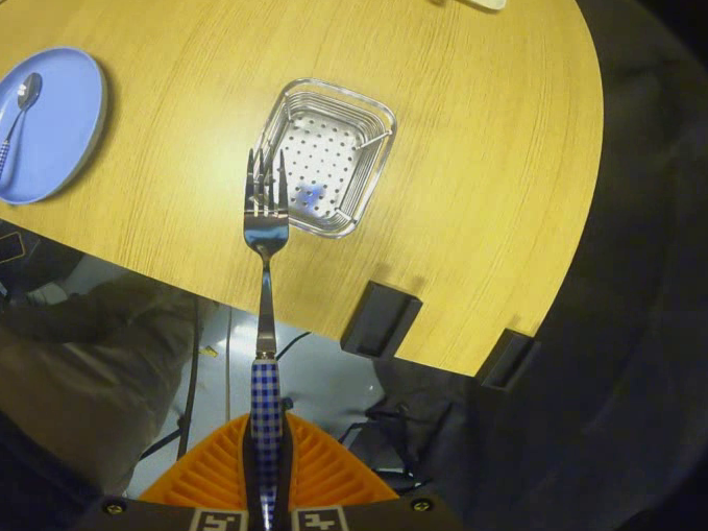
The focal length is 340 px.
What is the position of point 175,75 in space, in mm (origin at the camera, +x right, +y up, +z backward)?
(-154, 214, -247)

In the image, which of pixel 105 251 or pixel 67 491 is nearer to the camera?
pixel 67 491

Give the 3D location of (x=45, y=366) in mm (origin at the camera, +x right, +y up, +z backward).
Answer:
(-332, -129, -246)

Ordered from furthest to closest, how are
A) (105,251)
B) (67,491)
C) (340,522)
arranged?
(105,251) > (67,491) > (340,522)

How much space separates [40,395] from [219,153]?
1.086ft

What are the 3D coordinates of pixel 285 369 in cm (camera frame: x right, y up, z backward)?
(-22.0, -40.3, -108.5)

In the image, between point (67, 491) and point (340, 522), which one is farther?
point (67, 491)

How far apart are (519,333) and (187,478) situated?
0.356 meters

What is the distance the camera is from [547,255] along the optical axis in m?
0.331

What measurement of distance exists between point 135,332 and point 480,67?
0.648m

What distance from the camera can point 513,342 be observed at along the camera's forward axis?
330 mm

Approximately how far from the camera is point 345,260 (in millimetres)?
313

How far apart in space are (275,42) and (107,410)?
0.482 meters

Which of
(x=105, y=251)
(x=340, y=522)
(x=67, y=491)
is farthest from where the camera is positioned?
(x=105, y=251)

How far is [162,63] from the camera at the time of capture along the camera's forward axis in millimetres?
240

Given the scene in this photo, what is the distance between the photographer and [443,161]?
0.976 feet

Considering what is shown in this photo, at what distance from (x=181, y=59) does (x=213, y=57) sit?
0.032 metres

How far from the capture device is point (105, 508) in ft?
0.152

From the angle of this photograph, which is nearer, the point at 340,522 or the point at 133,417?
the point at 340,522

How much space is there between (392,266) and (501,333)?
0.505ft

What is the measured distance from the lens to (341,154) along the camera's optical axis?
11.35 inches

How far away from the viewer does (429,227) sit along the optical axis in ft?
1.019

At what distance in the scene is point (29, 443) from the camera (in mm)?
150
